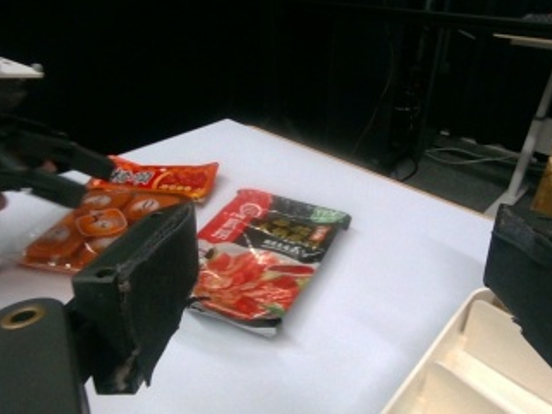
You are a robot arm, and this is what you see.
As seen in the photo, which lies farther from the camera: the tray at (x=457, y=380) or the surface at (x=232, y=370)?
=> The surface at (x=232, y=370).
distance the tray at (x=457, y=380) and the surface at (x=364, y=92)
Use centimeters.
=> 151.2 cm.
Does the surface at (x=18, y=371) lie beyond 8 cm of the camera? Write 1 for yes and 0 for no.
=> 0
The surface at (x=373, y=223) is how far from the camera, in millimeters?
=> 480 mm.
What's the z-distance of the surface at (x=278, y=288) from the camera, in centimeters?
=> 34.9 cm.
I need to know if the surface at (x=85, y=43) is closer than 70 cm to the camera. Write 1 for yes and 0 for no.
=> 0
